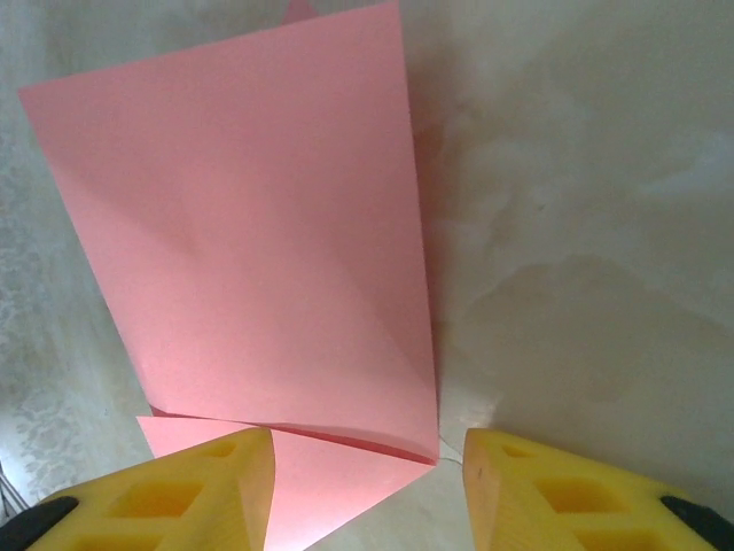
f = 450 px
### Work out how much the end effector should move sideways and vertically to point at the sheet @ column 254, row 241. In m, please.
0.028 m left, 0.033 m up.

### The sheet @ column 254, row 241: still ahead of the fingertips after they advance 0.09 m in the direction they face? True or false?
False.

